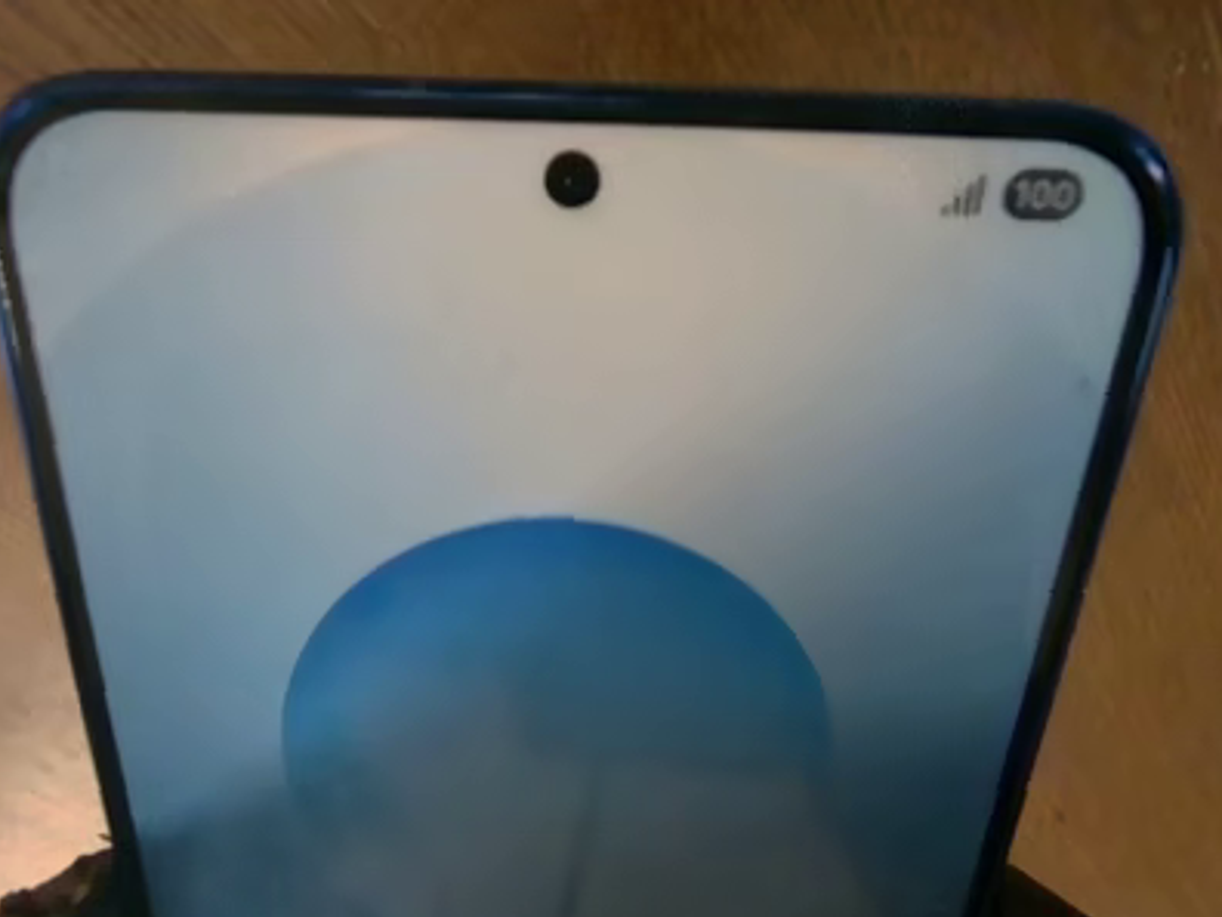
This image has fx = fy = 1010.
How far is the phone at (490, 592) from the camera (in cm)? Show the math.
Physical span ≈ 7.5 cm
Edges: (57, 592), (1081, 592)
Span in the image = 1081 − 57 = 1024 px
Depth = focal length × physical span ÷ span in the image = 1010 × 7.5 ÷ 1024 = 7.4 cm
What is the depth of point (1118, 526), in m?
0.23
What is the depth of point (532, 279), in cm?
6.3
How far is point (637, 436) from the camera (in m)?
0.07
